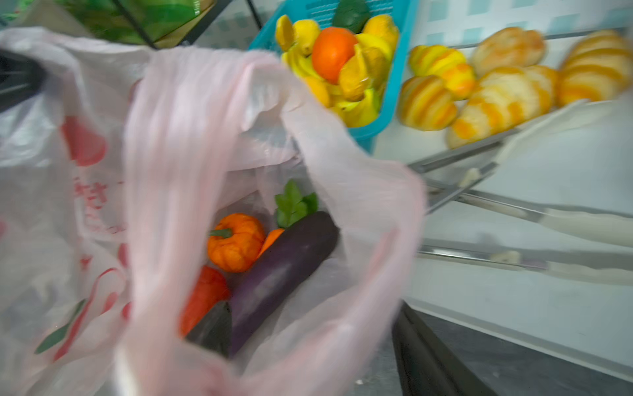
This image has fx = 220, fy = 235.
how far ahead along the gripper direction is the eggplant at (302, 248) 109mm.
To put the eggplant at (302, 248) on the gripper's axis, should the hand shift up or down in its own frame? Down.
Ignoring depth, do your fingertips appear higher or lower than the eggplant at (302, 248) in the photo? Lower.
